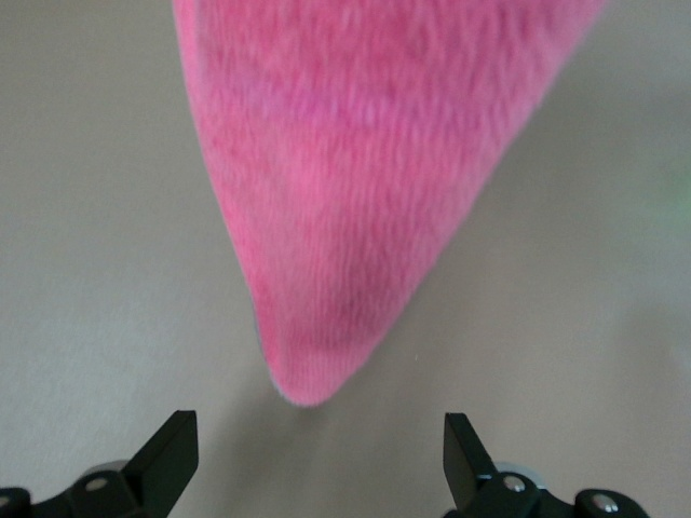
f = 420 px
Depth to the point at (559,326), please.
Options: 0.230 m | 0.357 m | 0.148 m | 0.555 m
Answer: 0.357 m
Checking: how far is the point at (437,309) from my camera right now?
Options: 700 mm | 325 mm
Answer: 325 mm
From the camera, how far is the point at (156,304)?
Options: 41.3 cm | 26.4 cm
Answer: 26.4 cm
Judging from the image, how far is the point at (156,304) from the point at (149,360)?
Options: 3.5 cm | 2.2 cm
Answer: 3.5 cm
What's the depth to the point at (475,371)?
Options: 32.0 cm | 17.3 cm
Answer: 32.0 cm
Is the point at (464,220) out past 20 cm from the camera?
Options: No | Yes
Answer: Yes
